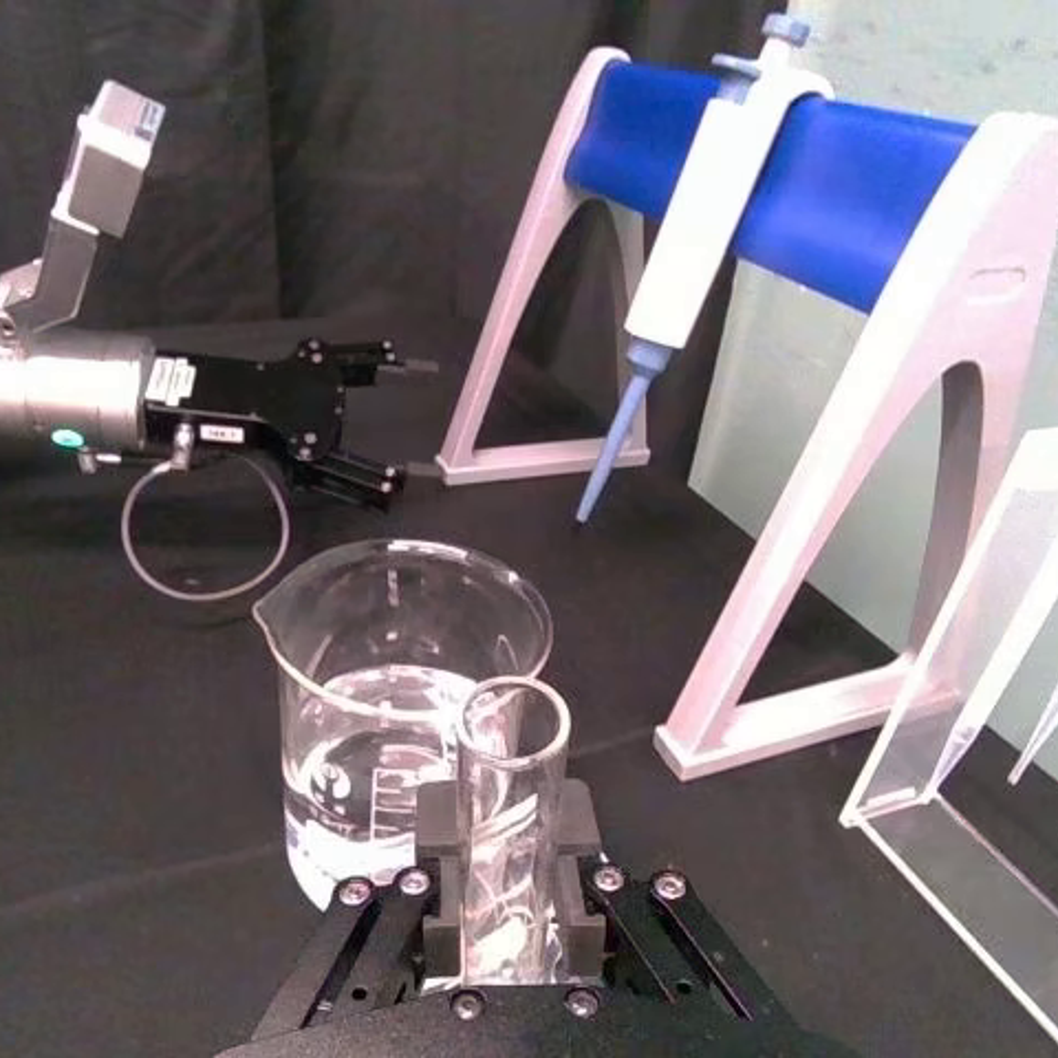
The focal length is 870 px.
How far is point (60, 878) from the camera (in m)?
0.328
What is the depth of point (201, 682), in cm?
42.1
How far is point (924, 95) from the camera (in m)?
0.710
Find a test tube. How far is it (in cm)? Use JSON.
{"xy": [499, 827], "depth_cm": 13.7}
